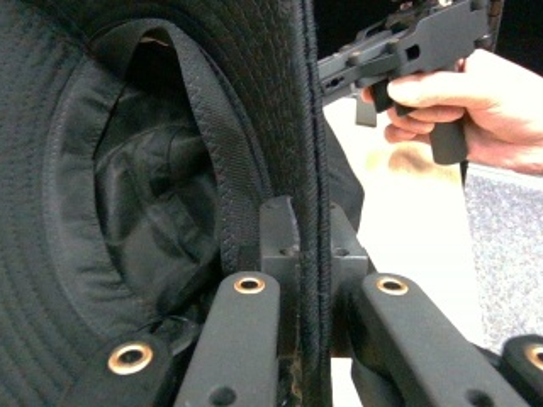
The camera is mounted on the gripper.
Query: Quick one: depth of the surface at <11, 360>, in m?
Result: Around 0.171 m
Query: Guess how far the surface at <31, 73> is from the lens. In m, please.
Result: Around 0.229 m
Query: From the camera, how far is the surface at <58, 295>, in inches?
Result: Around 8.0 in
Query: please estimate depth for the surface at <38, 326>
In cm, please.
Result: Around 18.6 cm
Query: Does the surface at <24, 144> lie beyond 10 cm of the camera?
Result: Yes
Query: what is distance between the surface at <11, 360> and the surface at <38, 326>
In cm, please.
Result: Around 1.9 cm
